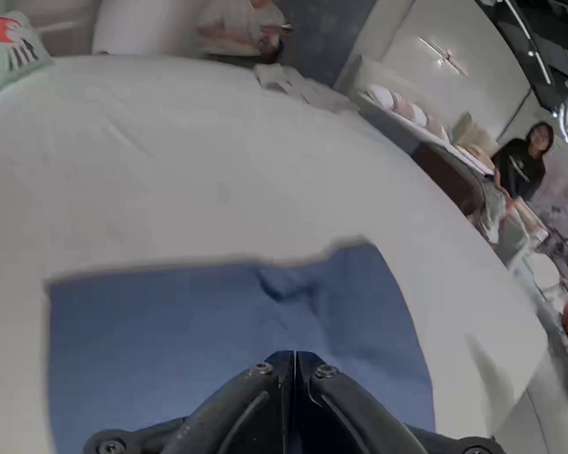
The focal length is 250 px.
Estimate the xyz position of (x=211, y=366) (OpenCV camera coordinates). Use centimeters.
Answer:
(-4.7, 8.7, 13.6)

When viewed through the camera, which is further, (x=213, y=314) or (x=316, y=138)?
(x=316, y=138)

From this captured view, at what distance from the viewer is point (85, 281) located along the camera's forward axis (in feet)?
0.46

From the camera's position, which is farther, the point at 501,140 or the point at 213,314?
the point at 501,140

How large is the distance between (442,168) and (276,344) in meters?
1.82

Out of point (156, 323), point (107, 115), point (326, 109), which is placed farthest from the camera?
point (326, 109)

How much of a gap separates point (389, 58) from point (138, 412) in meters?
3.62

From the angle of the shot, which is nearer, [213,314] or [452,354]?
[213,314]

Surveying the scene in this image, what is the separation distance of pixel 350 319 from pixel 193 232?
0.16 m

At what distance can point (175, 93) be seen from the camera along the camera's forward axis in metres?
0.48

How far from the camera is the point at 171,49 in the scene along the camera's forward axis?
191.1 cm

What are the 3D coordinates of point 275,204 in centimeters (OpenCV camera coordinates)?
(-1.0, -2.6, 28.2)

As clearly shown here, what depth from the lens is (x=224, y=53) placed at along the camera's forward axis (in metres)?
1.23

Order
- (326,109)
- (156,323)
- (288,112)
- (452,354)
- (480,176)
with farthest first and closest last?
(480,176) > (326,109) > (288,112) > (452,354) > (156,323)

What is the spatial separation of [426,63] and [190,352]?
3.97 m

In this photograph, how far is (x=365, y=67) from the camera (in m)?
2.42

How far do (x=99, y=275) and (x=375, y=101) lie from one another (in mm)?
2932

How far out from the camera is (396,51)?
246.2 centimetres

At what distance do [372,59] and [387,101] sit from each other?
0.72 m

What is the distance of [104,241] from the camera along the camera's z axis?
0.559ft

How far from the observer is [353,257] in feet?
0.85

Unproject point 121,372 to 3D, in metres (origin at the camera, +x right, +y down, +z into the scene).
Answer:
(-0.100, 0.084, 0.111)

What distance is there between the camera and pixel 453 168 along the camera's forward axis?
1.43 metres
